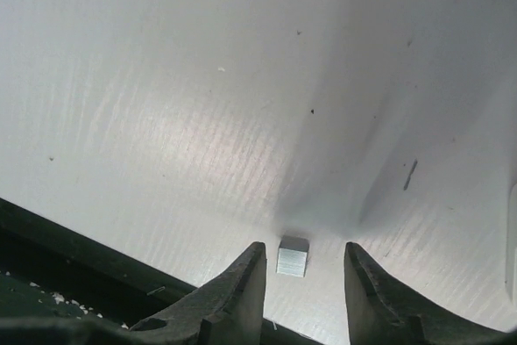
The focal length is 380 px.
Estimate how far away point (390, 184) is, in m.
0.148
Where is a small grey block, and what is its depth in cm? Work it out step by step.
Position in the image: (293, 245)
Edges: (278, 254), (306, 258)
Apparent size = √((306 − 278)² + (258 − 254)²) = 28 px
Physical size ≈ 1.2 cm
Depth = focal length × physical size ÷ apparent size = 380 × 1.2 ÷ 28 = 16.3 cm
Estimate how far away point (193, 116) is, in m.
0.146
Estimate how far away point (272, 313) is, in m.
0.182
